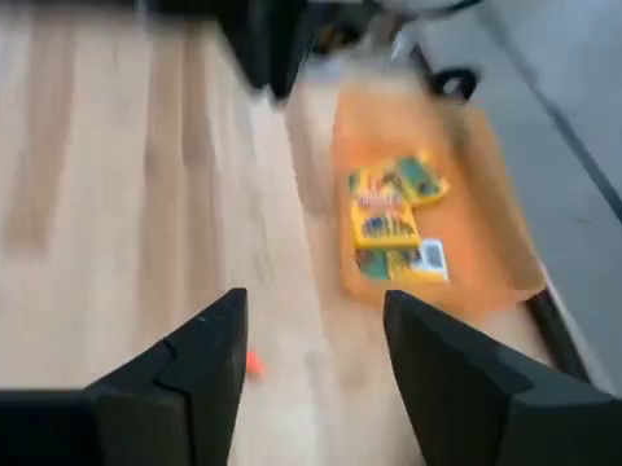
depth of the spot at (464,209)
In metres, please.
Approximately 0.524 metres.
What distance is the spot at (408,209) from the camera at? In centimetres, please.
49.1 centimetres or so.
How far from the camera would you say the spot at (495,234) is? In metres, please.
Roughly 0.478 metres from the viewpoint.
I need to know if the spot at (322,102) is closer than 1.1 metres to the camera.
yes
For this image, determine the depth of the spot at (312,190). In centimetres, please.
Its depth is about 49.9 centimetres.
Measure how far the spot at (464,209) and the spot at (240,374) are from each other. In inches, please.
Roughly 18.8 inches.
